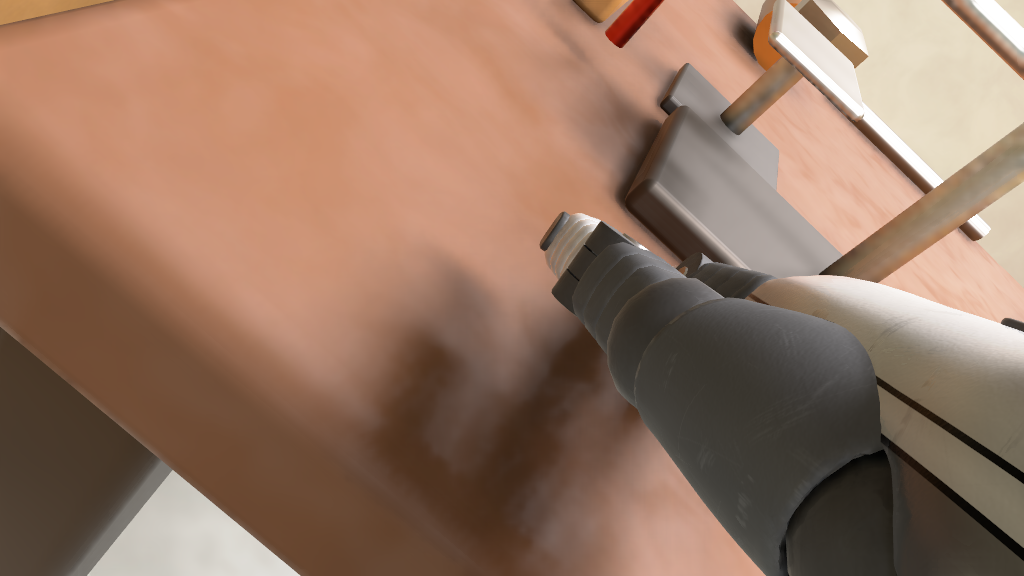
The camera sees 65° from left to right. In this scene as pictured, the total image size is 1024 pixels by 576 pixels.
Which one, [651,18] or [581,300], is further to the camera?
[651,18]

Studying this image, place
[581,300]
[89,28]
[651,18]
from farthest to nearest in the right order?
[651,18] → [89,28] → [581,300]

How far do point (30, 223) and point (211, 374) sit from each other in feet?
0.135

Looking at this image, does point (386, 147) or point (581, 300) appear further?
point (386, 147)

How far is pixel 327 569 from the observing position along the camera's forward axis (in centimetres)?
16.3

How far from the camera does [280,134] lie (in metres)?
0.183

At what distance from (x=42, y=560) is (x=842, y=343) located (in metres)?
0.242

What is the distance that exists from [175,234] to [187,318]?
0.016 metres

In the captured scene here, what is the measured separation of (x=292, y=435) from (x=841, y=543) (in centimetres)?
10.1

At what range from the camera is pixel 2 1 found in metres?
0.692

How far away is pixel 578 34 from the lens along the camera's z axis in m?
0.363

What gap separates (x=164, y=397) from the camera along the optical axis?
15.4 cm

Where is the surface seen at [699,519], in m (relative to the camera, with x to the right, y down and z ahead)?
(0.045, 0.056, 0.194)

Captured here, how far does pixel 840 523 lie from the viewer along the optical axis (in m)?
0.078

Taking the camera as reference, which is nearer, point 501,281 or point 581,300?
point 581,300

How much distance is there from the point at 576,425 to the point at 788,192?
282mm

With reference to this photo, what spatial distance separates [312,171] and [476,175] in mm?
58

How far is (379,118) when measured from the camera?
21.3cm

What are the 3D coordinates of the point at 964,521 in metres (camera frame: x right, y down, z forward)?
(0.036, 0.019, 0.064)

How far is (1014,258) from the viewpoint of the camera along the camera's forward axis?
4915mm

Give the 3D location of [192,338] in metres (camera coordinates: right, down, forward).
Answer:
(-0.058, 0.009, 0.145)

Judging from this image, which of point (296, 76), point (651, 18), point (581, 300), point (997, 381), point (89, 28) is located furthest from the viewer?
point (651, 18)

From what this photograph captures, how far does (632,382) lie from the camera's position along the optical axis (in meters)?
0.117
